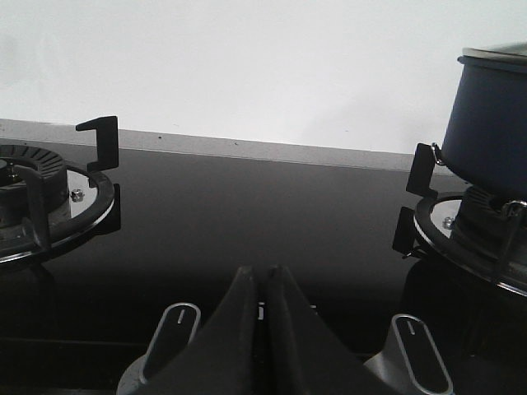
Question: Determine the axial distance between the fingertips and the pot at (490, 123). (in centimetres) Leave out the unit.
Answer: 17.0

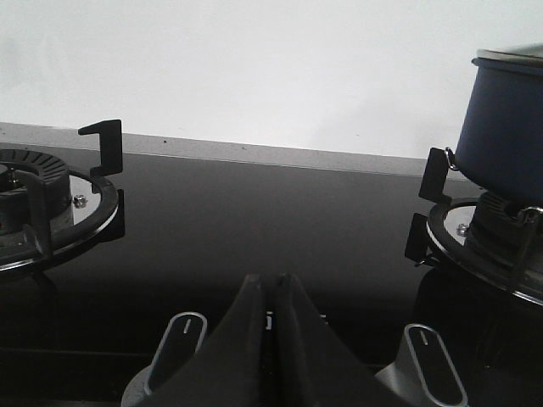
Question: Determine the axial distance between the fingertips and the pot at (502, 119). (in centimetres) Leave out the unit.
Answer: 17.4

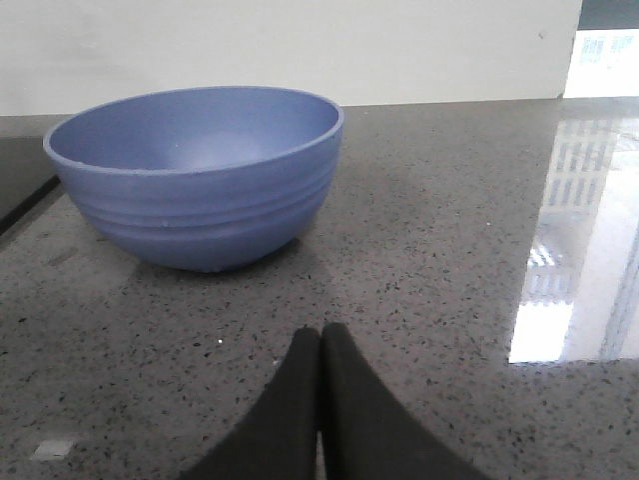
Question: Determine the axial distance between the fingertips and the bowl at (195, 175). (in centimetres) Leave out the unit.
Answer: 9.0

